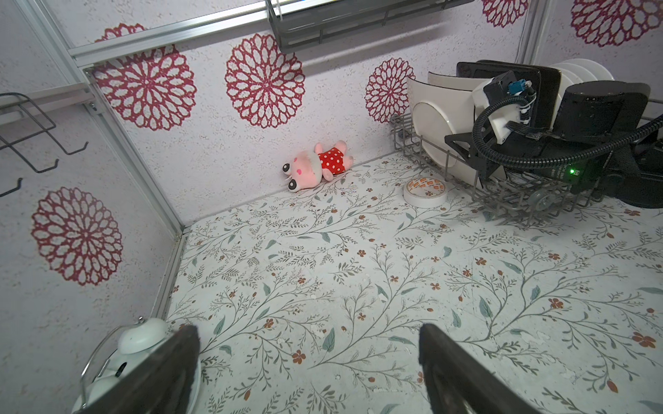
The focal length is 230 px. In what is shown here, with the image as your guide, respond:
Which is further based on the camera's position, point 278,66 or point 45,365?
point 278,66

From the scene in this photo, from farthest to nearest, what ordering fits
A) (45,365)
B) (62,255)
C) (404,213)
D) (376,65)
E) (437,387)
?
(376,65)
(404,213)
(62,255)
(45,365)
(437,387)

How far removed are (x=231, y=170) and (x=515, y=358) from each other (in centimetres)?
69.9

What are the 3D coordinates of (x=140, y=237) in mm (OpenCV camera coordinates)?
(-418, 73, 566)

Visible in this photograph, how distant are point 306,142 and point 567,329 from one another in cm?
63.8

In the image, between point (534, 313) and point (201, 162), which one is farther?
point (201, 162)

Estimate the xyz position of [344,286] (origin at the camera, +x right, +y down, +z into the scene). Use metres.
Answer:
(0.058, 0.136, 0.412)

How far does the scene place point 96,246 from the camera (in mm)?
437

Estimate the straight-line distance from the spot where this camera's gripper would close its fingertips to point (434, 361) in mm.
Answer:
47

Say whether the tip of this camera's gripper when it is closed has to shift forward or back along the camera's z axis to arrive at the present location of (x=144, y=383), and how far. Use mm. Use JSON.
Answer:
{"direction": "back", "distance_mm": 30}

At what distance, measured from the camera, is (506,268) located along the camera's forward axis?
372mm

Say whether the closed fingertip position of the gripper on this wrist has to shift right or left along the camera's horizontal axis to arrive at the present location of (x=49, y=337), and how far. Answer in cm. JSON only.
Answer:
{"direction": "left", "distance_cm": 36.2}

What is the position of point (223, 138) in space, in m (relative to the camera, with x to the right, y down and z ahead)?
(-0.248, -0.174, 0.651)

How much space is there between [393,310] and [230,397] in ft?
0.844

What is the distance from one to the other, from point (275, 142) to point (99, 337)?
0.550 meters

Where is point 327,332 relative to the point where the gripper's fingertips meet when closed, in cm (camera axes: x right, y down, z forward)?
(2.4, 13.3, 26.2)

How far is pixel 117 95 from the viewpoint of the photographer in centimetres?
54.3

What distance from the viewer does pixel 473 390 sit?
6.5cm

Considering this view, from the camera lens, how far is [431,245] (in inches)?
17.30

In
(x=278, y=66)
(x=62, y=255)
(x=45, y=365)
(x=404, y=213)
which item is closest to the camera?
(x=45, y=365)

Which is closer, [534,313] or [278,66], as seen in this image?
[534,313]

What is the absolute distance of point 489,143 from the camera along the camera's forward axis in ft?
1.248

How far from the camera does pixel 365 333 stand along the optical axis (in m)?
0.343

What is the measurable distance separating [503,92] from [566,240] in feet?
0.847

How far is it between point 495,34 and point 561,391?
2.847 ft

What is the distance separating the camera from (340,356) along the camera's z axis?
0.326 metres

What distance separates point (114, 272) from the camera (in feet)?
1.510
